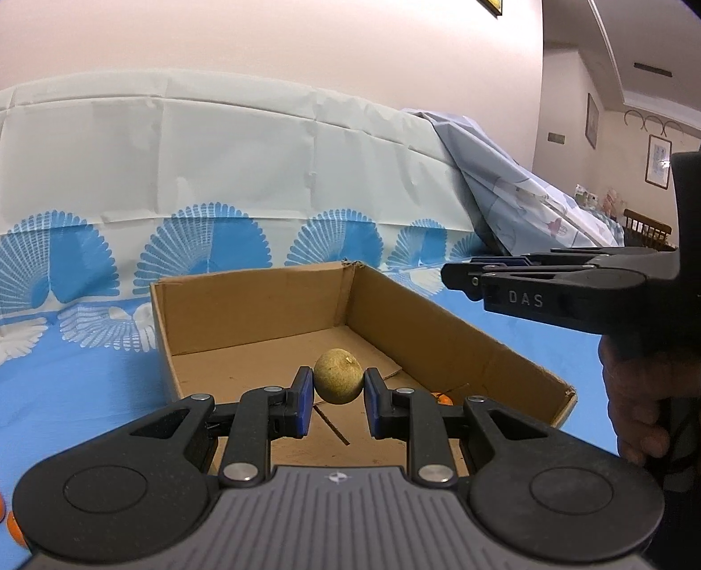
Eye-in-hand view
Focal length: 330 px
1. Roughly how much farther back than point 573,321 is point 498,245 (centimeters)?
That's about 98.7 cm.
2. Length of the straight line joining point 415,417 and point 573,321 (centimeters)?
Roughly 8.9 cm in a straight line.
3. Based on this photo, what's the distance between point 277,357 and point 498,245 (centimeters)?
About 96.4 cm apart.
4. So how far away from us is point 160,318 in this picture (centimeters)?
It's roughly 25.3 cm from the lens.
5. What's the distance to point 277,357 from the camera position (centimeters)?
Roughly 41.1 cm from the viewpoint.
6. Straight-line distance, point 471,54 to point 391,253 (centimeters)?
Around 103.8 cm, point to point.
